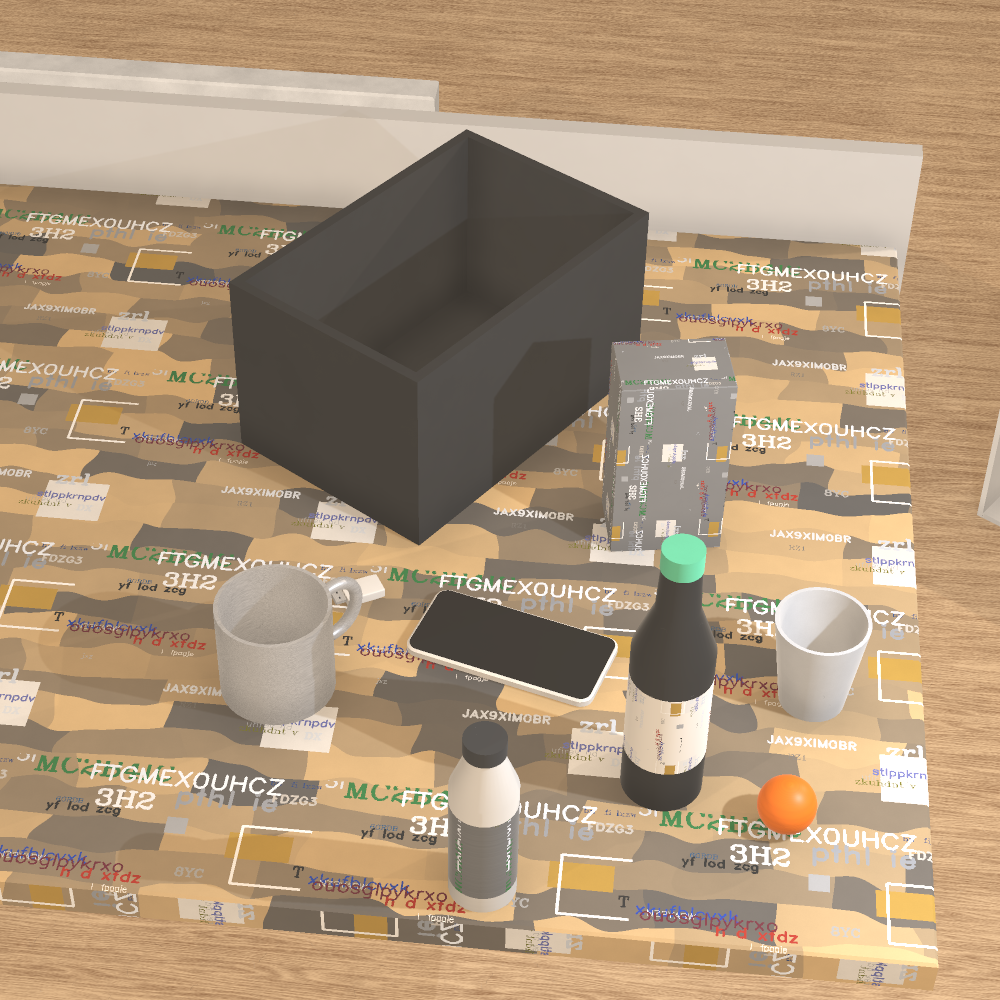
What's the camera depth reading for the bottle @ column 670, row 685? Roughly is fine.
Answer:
The scene depth at the bottle @ column 670, row 685 is 1.5 m.
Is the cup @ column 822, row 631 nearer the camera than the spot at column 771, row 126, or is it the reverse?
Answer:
Of the cup @ column 822, row 631 and the spot at column 771, row 126, the shallower in depth is the cup @ column 822, row 631.
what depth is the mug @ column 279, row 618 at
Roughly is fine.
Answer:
The mug @ column 279, row 618 appears at a camera distance of 1.7 m.
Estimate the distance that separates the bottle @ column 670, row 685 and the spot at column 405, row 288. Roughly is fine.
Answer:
Measured point to point, the bottle @ column 670, row 685 and the spot at column 405, row 288 are 0.6 m apart.
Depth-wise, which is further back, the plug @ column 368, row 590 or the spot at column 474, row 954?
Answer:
Of the plug @ column 368, row 590 and the spot at column 474, row 954, the more remote from the camera is the spot at column 474, row 954.
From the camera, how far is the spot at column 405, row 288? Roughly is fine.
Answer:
The scene depth at the spot at column 405, row 288 is 2.0 m.
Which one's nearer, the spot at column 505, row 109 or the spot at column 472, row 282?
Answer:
When the spot at column 505, row 109 and the spot at column 472, row 282 are compared by distance to the camera, the closer is the spot at column 472, row 282.
